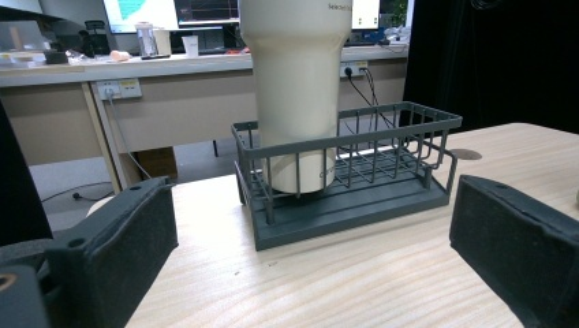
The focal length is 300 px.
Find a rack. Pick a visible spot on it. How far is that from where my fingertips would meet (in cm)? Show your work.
Where the fingertips would meet: pixel (314, 183), depth ≈ 11.4 cm
Rack: pixel (384, 187), depth ≈ 34.4 cm
Forward = object depth - fingertip depth = 34.4 - 11.4 = 23.0 cm
Right of the fingertips ≈ 10.1 cm
Down from the fingertips ≈ 2.0 cm
Straight-line distance = √(forward² + right² + down²) = √(23.0² + 10.1² + 2.0²) = 25.2 cm
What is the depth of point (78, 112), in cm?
132.2
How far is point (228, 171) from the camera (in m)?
2.014
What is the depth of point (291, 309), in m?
0.224
